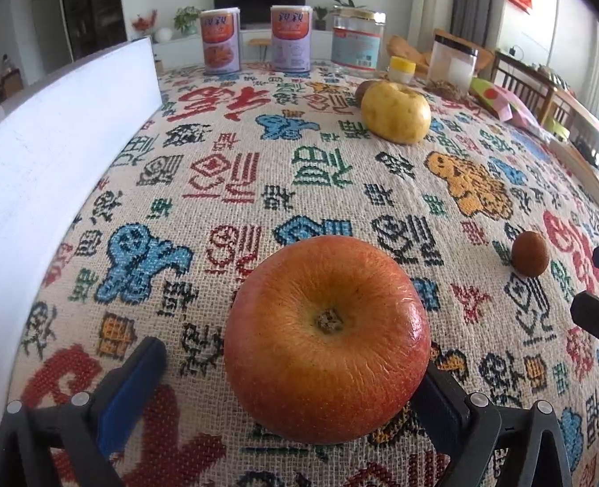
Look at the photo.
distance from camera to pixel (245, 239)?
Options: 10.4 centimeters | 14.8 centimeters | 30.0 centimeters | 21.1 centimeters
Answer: 14.8 centimeters
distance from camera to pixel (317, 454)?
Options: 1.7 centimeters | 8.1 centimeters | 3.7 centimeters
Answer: 8.1 centimeters
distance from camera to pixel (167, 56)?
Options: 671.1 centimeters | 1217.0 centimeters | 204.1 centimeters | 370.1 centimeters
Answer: 204.1 centimeters
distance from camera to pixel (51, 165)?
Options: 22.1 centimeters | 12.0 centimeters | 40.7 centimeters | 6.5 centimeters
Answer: 12.0 centimeters
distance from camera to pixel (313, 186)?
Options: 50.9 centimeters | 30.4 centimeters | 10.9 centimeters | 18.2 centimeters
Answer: 18.2 centimeters
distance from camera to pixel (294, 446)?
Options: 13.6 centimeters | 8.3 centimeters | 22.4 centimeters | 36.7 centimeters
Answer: 8.3 centimeters
